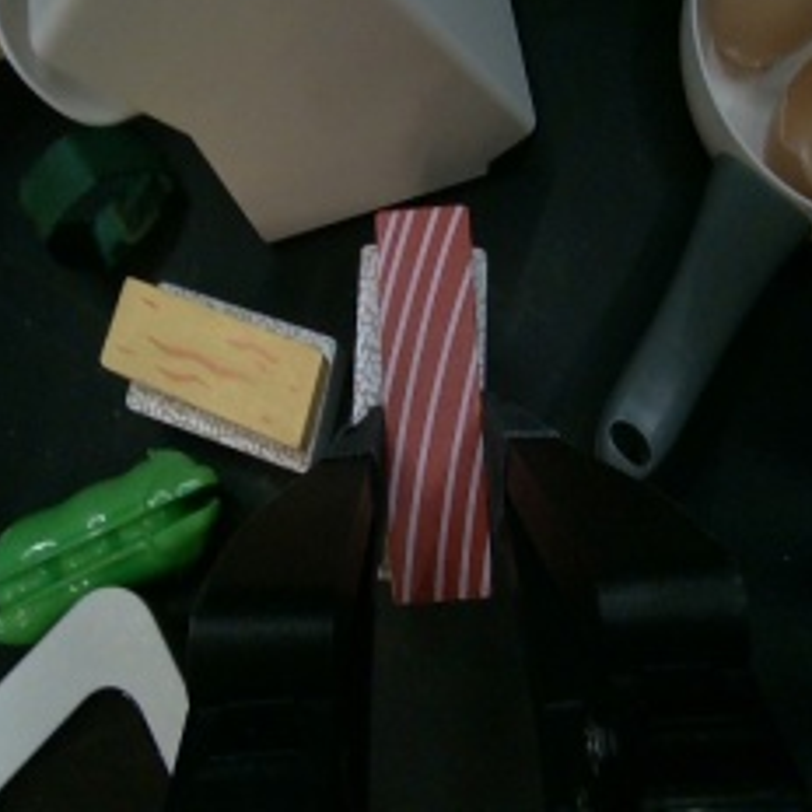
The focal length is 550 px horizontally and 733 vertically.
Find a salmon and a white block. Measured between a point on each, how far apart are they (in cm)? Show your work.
Salmon: at (425, 400), depth ≈ 13.1 cm
White block: at (274, 57), depth ≈ 13.7 cm
Difference in the image plane ≈ 7.4 cm
Depth difference = 13.7 - 13.1 = 0.6 cm
Straight-line distance = sqrt(difference in the image plane^2 + depth difference^2) = sqrt(7.4^2 + 0.6^2) = 7.4 cm
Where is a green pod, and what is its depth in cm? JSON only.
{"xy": [82, 540], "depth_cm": 18.4}
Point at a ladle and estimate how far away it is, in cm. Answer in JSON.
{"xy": [705, 288], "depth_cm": 17.0}
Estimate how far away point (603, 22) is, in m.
0.212
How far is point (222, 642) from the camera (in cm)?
7.1
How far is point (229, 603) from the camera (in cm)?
7.3
